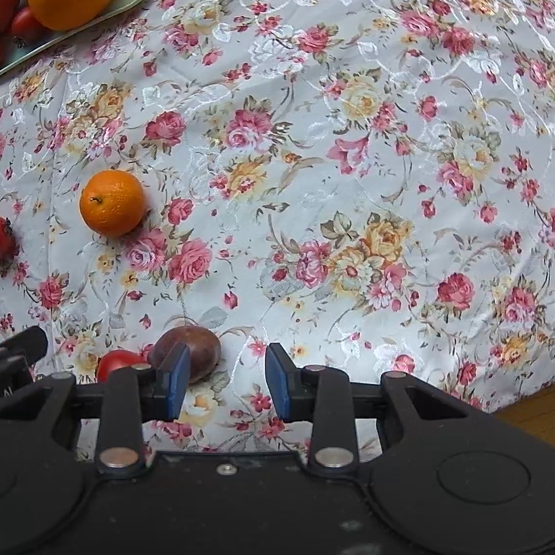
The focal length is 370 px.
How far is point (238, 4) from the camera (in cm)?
21.1
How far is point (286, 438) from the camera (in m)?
0.20
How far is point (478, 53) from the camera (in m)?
0.18
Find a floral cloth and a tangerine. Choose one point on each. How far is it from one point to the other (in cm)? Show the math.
Floral cloth: pixel (365, 140), depth ≈ 20.1 cm
Tangerine: pixel (113, 200), depth ≈ 19.7 cm
Offset across the image ≈ 15.1 cm
Depth offset = 20.1 - 19.7 = 0.4 cm
Straight-line distance = √(offset across the image² + depth offset²) = √(15.1² + 0.4²) = 15.1 cm
